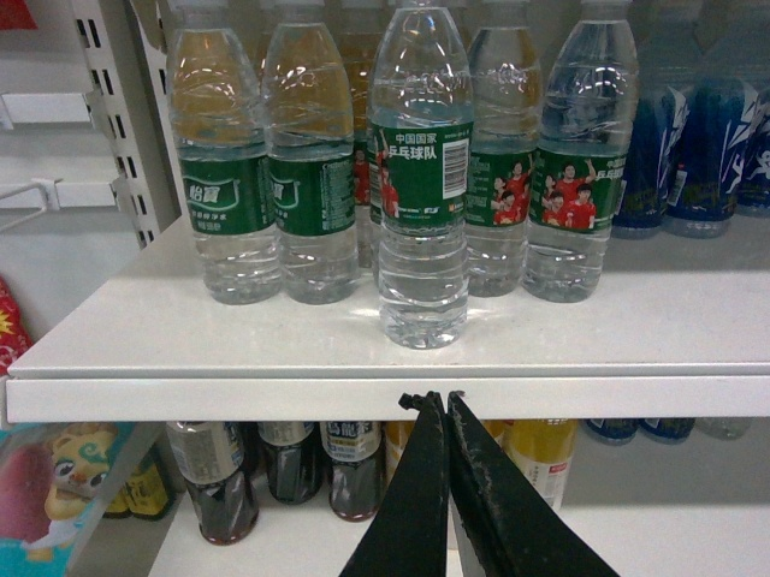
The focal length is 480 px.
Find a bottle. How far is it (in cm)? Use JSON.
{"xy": [590, 108], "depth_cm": 31.4}
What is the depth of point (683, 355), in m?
0.321
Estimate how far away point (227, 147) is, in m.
0.323
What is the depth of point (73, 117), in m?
0.529
